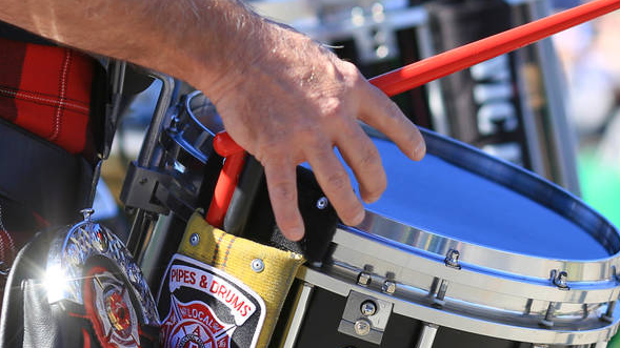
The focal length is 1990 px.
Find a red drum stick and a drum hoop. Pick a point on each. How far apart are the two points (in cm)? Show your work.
Red drum stick: pixel (463, 61), depth ≈ 145.8 cm
Drum hoop: pixel (481, 314), depth ≈ 147.3 cm
Offset in the image plane ≈ 18.7 cm
Depth offset = 147.3 − 145.8 = 1.5 cm
Distance = √(offset in the image plane² + depth offset²) = √(18.7² + 1.5²) = 18.8 cm
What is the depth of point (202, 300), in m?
1.475
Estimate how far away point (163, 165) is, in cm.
156.0
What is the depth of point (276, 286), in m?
1.442
